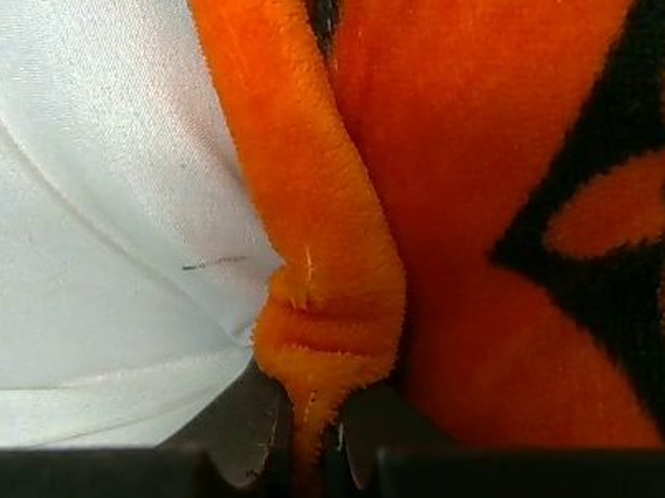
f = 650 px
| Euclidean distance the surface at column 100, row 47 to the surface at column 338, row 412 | 0.079 metres. |
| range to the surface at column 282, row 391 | 0.100 metres. |
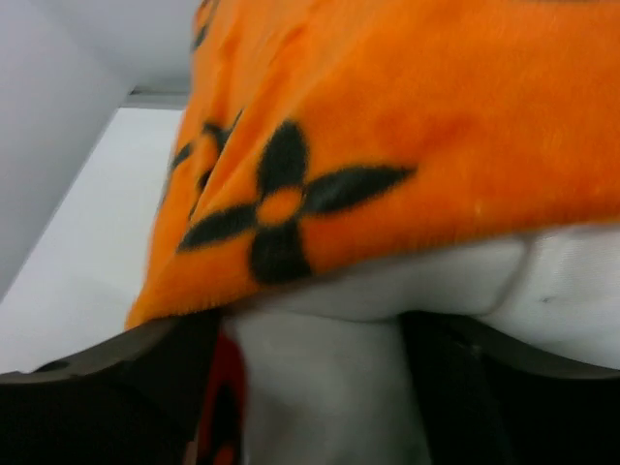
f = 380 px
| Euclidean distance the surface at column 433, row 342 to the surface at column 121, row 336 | 0.083 metres. |
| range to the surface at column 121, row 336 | 0.095 metres. |
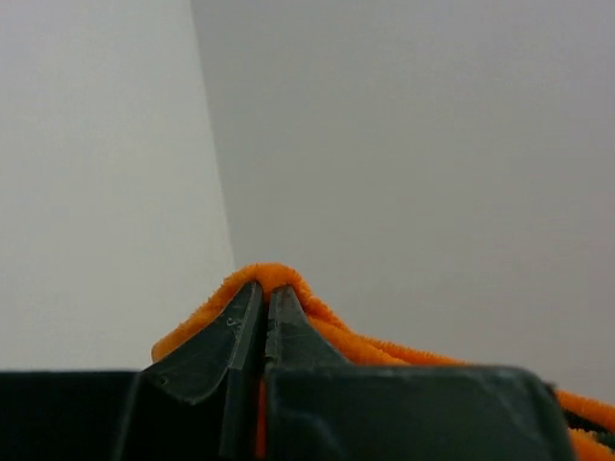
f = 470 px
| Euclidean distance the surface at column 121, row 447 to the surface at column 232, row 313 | 0.080 metres. |
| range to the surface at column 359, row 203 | 0.630 metres. |
